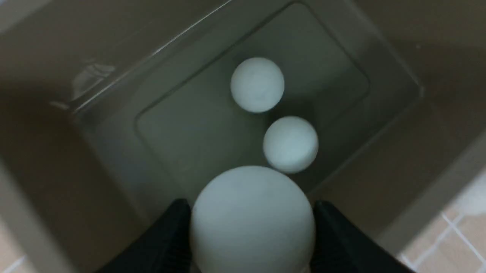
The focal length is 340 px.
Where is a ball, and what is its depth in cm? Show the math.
Position in the image: (253, 226)
Opposite edges: (191, 219), (313, 219)
Apparent span = 313 − 191 = 122 px
Physical span ≈ 3.5 cm
Distance = focal length × physical span / apparent span = 340 × 3.5 / 122 = 9.8 cm
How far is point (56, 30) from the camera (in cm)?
19.4
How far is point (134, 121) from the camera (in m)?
0.259
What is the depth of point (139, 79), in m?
0.267
